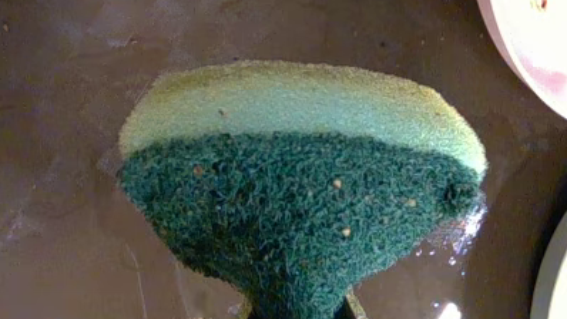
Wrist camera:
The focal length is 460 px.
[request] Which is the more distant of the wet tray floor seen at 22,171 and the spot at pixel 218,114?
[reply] the wet tray floor seen at 22,171
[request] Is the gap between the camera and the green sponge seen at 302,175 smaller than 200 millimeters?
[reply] yep
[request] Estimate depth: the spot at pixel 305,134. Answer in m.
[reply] approximately 0.069 meters
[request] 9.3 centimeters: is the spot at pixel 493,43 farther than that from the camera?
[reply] yep
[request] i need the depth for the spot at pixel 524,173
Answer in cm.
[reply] approximately 20.6 centimeters
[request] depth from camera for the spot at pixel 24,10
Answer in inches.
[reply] approximately 5.9 inches
